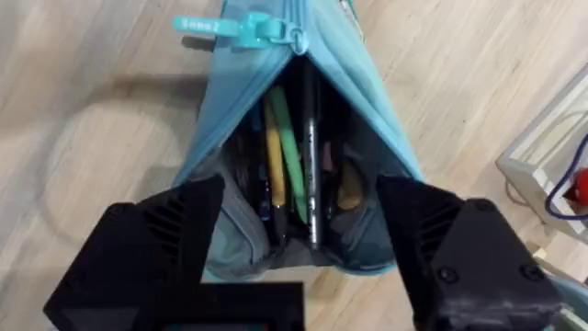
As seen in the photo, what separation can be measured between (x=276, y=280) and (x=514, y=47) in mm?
300

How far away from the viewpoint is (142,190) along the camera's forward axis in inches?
10.20

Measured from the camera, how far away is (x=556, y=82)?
31.8 centimetres

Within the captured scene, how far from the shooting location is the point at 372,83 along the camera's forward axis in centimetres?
18.6

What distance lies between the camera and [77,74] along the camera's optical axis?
0.751 ft

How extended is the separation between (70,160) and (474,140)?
33.8 cm

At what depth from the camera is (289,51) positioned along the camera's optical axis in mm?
170

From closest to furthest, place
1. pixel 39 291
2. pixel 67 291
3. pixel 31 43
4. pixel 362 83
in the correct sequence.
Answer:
pixel 67 291
pixel 362 83
pixel 31 43
pixel 39 291

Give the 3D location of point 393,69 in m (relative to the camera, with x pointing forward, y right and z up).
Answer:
(0.278, 0.079, 0.076)

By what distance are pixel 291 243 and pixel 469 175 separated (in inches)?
7.42

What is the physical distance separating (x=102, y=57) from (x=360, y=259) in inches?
8.70

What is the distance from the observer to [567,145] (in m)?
0.29

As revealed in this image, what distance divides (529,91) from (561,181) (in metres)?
0.09

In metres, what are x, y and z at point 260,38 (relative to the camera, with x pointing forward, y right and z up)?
(0.177, -0.020, 0.065)

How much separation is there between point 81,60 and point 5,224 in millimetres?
133

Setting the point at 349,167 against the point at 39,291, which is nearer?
the point at 349,167

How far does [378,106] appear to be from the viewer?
18.1 centimetres

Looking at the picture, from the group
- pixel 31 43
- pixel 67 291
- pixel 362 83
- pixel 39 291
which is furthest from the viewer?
pixel 39 291

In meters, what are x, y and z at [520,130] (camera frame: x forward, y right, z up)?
(0.324, 0.215, 0.030)

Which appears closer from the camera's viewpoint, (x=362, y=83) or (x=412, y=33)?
(x=362, y=83)

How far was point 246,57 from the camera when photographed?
187 millimetres

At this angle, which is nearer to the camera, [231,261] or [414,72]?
[231,261]

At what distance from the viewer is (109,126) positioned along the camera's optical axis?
24.2cm
